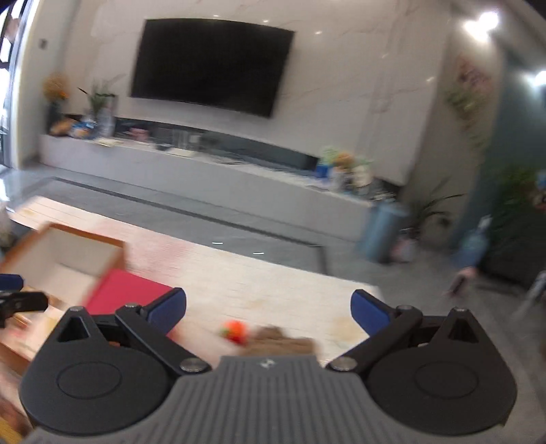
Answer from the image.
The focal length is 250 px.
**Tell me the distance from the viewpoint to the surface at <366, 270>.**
~1.54 m

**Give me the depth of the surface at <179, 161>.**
~1.69 m

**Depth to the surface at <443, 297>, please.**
~1.45 m

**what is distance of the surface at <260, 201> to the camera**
~1.78 m

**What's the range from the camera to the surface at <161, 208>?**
~1.60 m

